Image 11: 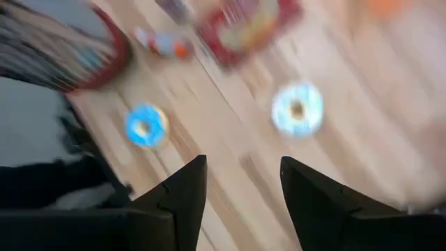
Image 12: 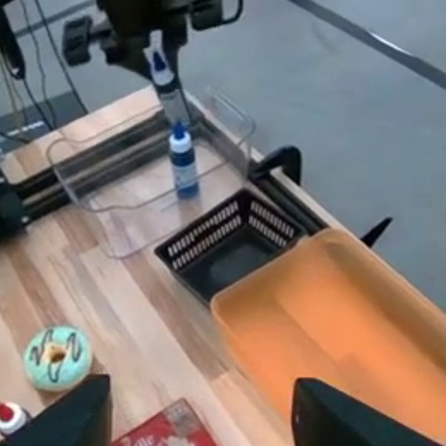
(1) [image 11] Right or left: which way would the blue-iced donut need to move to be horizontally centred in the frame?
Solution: left
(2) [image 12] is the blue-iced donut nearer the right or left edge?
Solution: left
